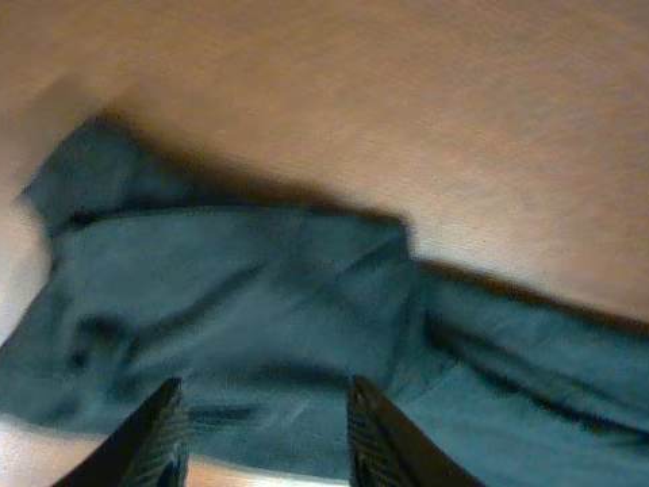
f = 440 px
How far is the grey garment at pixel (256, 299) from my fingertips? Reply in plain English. The separation between the fingertips and the grey garment at pixel (256, 299) measures 15.6 cm.
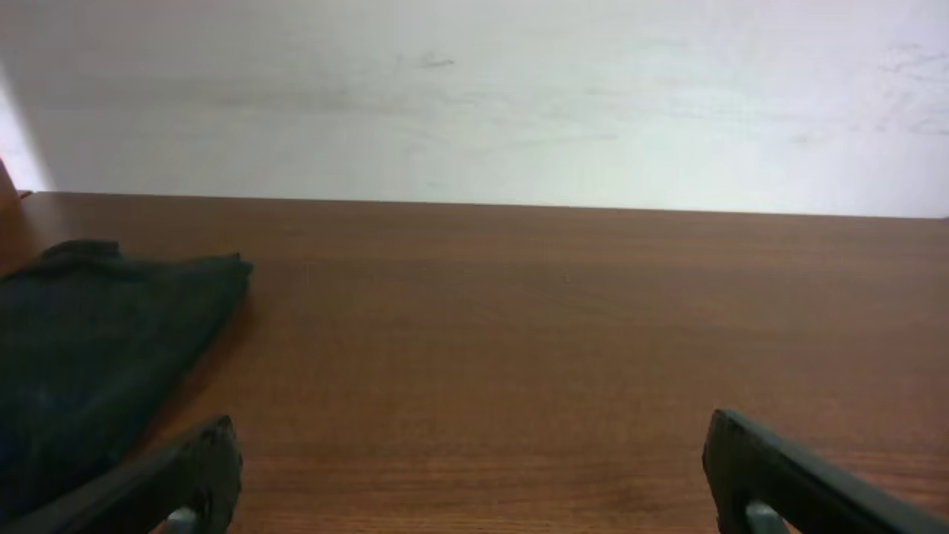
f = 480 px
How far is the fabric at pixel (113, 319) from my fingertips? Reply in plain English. The separation between the fingertips and the fabric at pixel (113, 319) measures 35.3 cm.
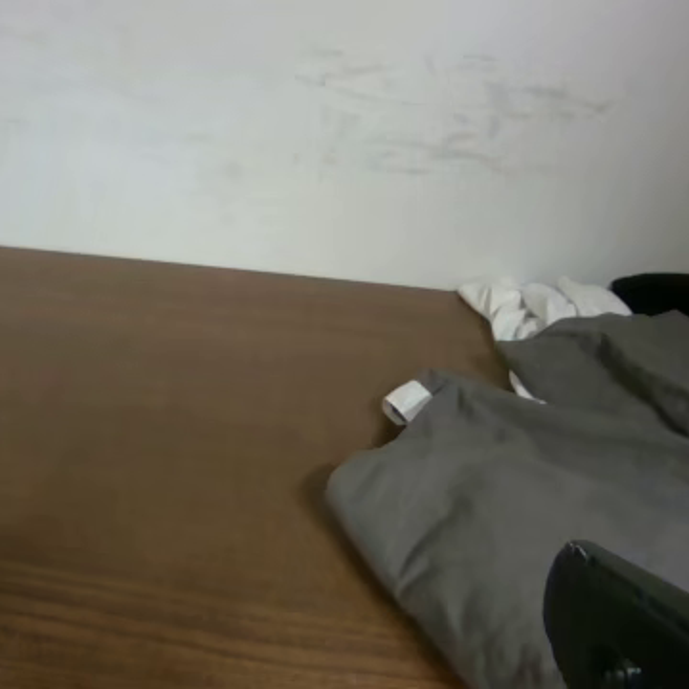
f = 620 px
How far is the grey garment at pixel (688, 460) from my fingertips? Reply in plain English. The separation between the fingertips and the grey garment at pixel (688, 460) measures 32.8 cm.
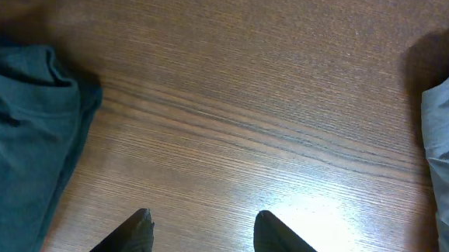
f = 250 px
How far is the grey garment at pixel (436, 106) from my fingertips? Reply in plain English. The separation between the fingertips and the grey garment at pixel (436, 106) measures 22.5 cm.
